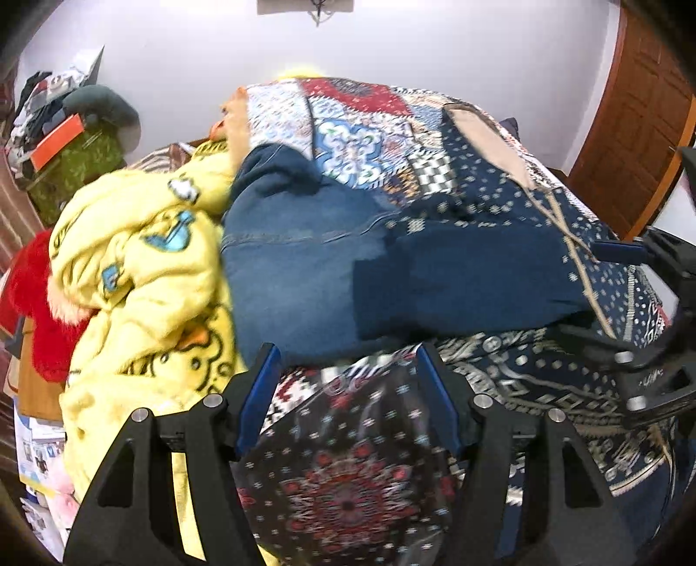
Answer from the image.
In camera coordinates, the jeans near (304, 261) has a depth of 0.27 m.
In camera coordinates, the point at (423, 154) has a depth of 0.40 m.
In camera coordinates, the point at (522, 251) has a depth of 0.23 m.
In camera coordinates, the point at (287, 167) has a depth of 0.30 m.
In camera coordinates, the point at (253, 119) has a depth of 0.34 m.
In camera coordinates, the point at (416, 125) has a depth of 0.47 m.
